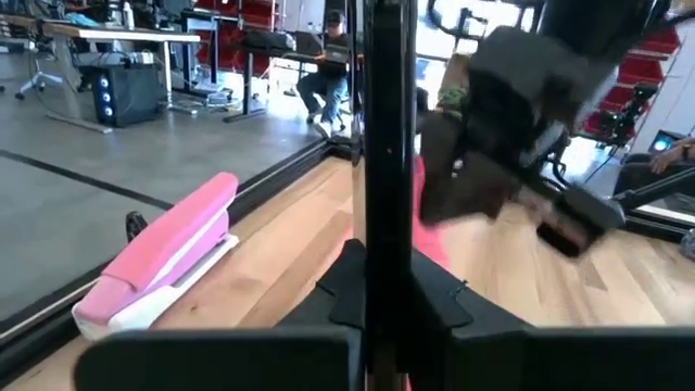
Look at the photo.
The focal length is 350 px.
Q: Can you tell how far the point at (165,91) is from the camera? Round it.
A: About 341 centimeters from the camera.
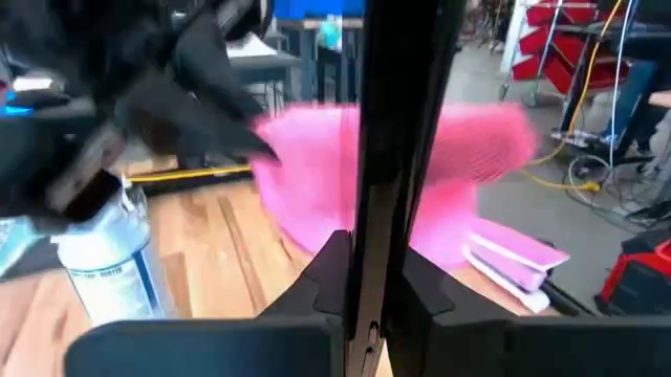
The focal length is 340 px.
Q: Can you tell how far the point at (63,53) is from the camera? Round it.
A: About 17 centimeters from the camera.
